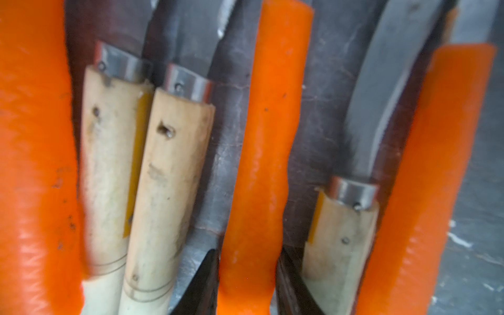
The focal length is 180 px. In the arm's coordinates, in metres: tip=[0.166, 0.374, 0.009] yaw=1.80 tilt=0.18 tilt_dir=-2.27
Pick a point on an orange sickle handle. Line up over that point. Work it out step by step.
Orange sickle handle: pixel (41, 273)
Spot straight below the gripper: (248, 258)
Offset right in the picture ≈ -0.069 m
Offset up in the picture ≈ 0.023 m (measured in the arm's xy plane; from this camera angle, the point appears below the landing spot)
Picture right, in the arm's axes = (cos(yaw), sin(yaw)) = (cos(1.80), sin(1.80)) = (-0.227, 0.974)
Picture up, in the arm's axes = (-sin(yaw), cos(yaw)) = (-0.974, -0.227)
Move = offset right * picture right + offset up * picture up = -0.069 * (-0.227, 0.974) + 0.023 * (-0.974, -0.227) = (-0.007, -0.072) m
New position = tip + move = (0.166, 0.374) + (-0.007, -0.072) = (0.159, 0.302) m
Distance to move = sqrt((-0.007)^2 + (-0.072)^2) = 0.072 m
Lined up before moving (within 0.02 m)? 0.072 >= 0.02, so no
